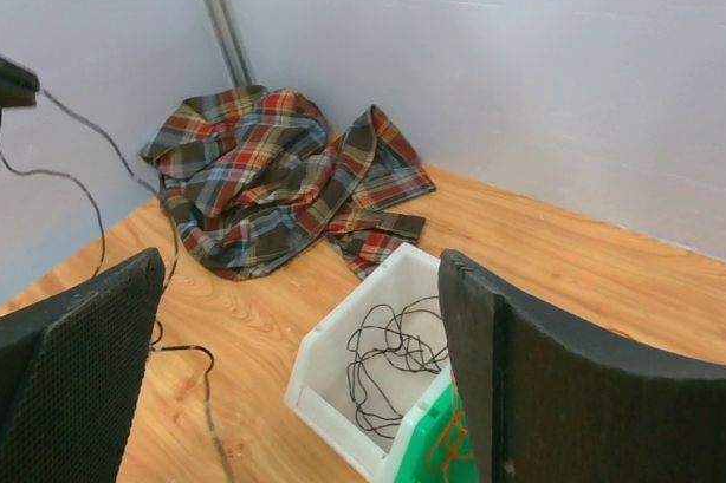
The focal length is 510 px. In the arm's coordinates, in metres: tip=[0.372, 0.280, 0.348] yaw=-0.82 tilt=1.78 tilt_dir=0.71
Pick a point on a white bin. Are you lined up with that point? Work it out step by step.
White bin: pixel (401, 282)
Spot straight below the gripper: below the picture
Offset right in the picture ≈ 0.031 m
Offset up in the picture ≈ 0.237 m
Picture right, in the arm's axes = (cos(yaw), sin(yaw)) = (cos(-0.82), sin(-0.82)) = (0.682, -0.731)
Picture up, in the arm's axes = (-sin(yaw), cos(yaw)) = (0.731, 0.682)
Move = offset right × picture right + offset up × picture up = 0.031 × (0.682, -0.731) + 0.237 × (0.731, 0.682) = (0.194, 0.139) m
Target = tip + move = (0.372, 0.280) + (0.194, 0.139) = (0.566, 0.419) m
Distance to move = √(0.194² + 0.139²) = 0.239 m
Lined up (within 0.02 m)? 0.239 ≥ 0.02, so no
